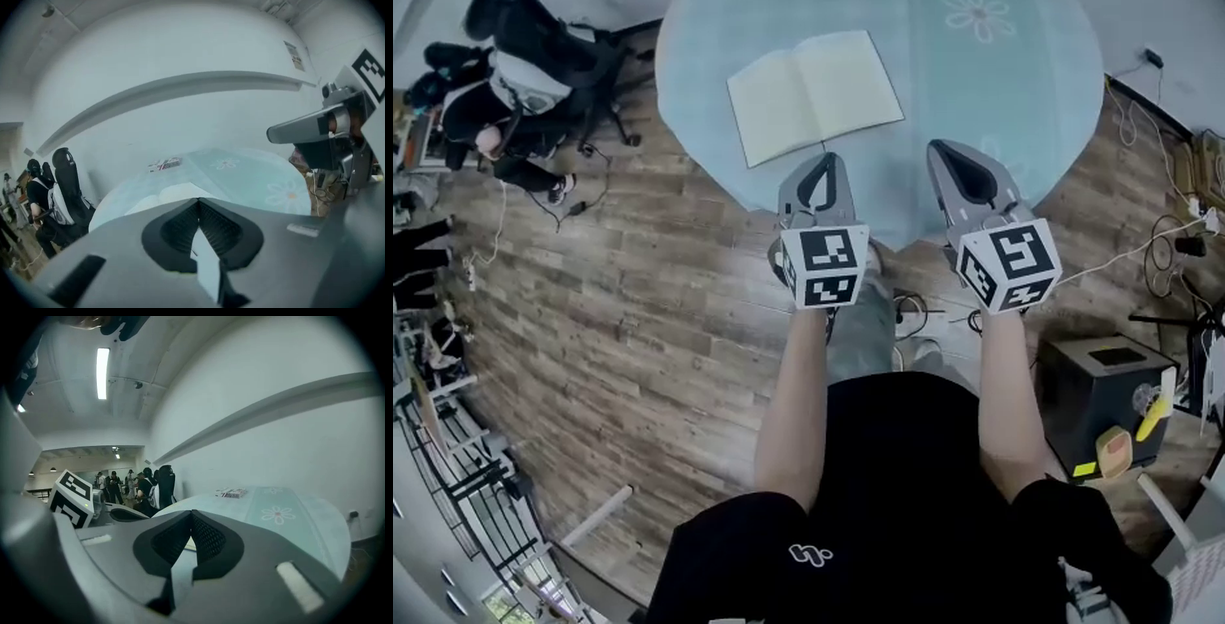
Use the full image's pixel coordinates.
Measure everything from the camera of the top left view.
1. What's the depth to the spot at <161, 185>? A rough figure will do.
Roughly 46 cm from the viewpoint.
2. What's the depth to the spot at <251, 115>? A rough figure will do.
Roughly 102 cm from the viewpoint.
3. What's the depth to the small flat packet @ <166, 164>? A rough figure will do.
Roughly 69 cm from the viewpoint.
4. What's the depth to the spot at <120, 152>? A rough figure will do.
Roughly 96 cm from the viewpoint.
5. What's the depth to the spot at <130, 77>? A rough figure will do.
Roughly 68 cm from the viewpoint.
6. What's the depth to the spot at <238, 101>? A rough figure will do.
Roughly 98 cm from the viewpoint.
